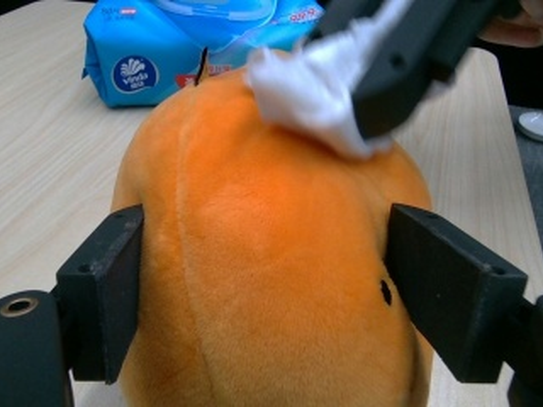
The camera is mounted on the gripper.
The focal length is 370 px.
Estimate depth: point x=330, y=180. [centimeters] -> 8.3 cm.
Estimate depth: point x=525, y=143. [centimeters] -> 139.3 cm.
Estimate depth: point x=345, y=390. [centimeters] -> 6.5 cm.
Estimate depth: point x=506, y=216. [centimeters] -> 22.8 cm.
Estimate depth: point x=423, y=89. [centimeters] -> 8.7 cm.
Estimate depth: point x=216, y=368. [centimeters] -> 6.4 cm.
How far off is point x=258, y=26 from whoever took this picture, in centimeters? -> 28.2 cm.
